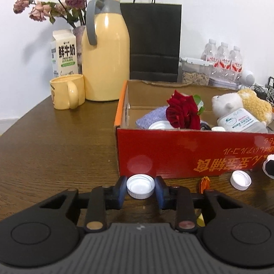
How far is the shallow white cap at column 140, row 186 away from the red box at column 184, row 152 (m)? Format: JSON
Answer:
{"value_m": 0.056}
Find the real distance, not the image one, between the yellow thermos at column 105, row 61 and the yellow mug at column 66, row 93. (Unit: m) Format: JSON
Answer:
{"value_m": 0.127}
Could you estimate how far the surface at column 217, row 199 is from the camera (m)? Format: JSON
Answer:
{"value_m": 0.082}
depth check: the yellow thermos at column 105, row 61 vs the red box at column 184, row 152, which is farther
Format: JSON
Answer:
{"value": "yellow thermos"}
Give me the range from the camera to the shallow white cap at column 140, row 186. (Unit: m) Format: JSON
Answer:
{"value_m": 0.150}
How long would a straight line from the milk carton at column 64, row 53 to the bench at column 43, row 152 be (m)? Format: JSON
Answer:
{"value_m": 0.352}
